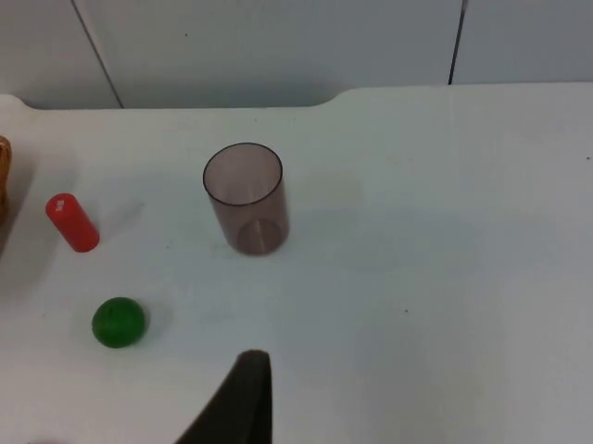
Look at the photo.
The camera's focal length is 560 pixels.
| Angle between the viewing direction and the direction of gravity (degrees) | 37 |
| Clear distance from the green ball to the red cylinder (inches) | 3.6 |
